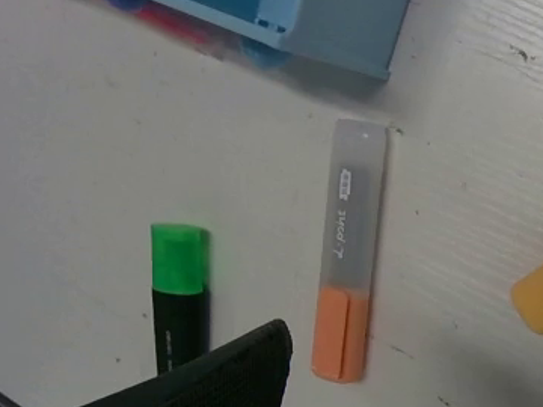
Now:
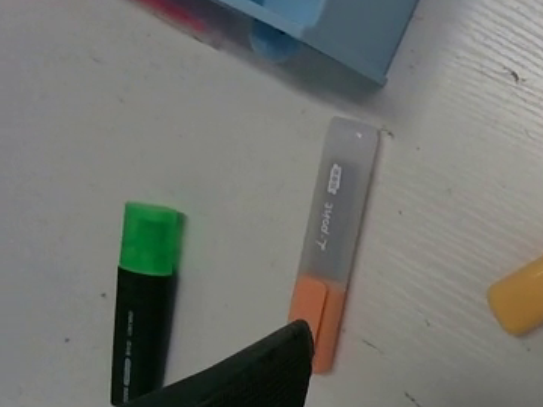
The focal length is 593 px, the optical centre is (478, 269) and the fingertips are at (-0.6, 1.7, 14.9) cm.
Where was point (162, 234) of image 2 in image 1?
[188, 253]
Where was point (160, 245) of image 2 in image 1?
[188, 264]
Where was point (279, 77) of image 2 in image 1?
[283, 82]
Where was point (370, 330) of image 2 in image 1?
[398, 336]
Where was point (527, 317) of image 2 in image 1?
out of view
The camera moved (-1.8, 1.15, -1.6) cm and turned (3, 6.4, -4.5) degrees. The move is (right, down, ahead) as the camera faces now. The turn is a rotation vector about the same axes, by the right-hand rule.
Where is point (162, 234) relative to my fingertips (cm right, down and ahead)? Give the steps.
Match in image 1: (188, 253)
Lens distortion: small
Corrected for the turn = (188, 253) rotated by (-3, -6.4, 4.5) degrees = (102, 257)
Shift in x = 102 - 162 = -60 px
Pixels from centre = 102 - 478 = -376 px
Depth = (focal length * move right - pixels from centre * move ahead) / shift = (593 * (-1.8) - (-376) * (-1.6)) / (-60) = (-1067.4 - 601.6) / (-60) = -1669 / (-60) = 27.8 cm
Right of the camera: about -15.0 cm
Down from the camera: about -1.7 cm
From the fingertips = (right, down, depth) - fingertips = (-15.0, -1.7, 27.8) - (-0.6, 1.7, 14.9) = (-14.4, -3.4, 12.9) cm
If I closed now, would that point be between the fingertips? no
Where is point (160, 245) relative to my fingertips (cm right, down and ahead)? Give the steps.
Match in image 1: (188, 264)
Lens distortion: small
Corrected for the turn = (188, 264) rotated by (-3, -6.4, 4.5) degrees = (101, 269)
Shift in x = 101 - 160 = -59 px
Pixels from centre = 101 - 478 = -377 px
Depth = (focal length * move right - pixels from centre * move ahead) / shift = (593 * (-1.8) - (-377) * (-1.6)) / (-59) = (-1067.4 - 603.2) / (-59) = -1670.6 / (-59) = 28.3 cm
Right of the camera = (x - centre x) * depth / focal length = (160 - 478) * 28.3 / 593 = -15.2 cm
Down from the camera = (y - centre y) * depth / focal length = (245 - 269) * 28.3 / 593 = -1.1 cm
From the fingertips = (right, down, depth) - fingertips = (-15.2, -1.1, 28.3) - (-0.6, 1.7, 14.9) = (-14.6, -2.8, 13.4) cm
If I closed now, would that point be between the fingertips? no
